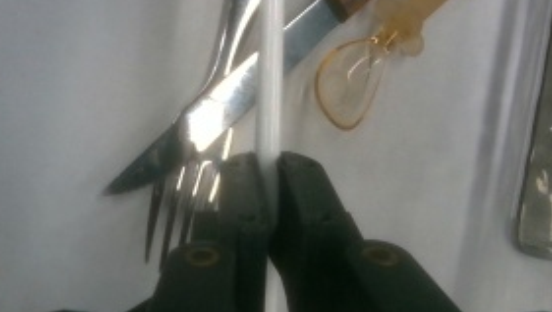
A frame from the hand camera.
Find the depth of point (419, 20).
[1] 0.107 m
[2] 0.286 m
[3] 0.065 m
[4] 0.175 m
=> 4
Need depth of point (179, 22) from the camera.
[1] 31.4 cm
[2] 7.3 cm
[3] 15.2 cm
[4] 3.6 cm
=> 3
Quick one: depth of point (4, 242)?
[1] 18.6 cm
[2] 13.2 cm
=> 2
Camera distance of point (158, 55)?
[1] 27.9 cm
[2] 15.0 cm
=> 2
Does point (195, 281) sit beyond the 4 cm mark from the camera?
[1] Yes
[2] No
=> 1
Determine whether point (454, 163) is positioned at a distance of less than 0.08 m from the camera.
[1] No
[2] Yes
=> 1
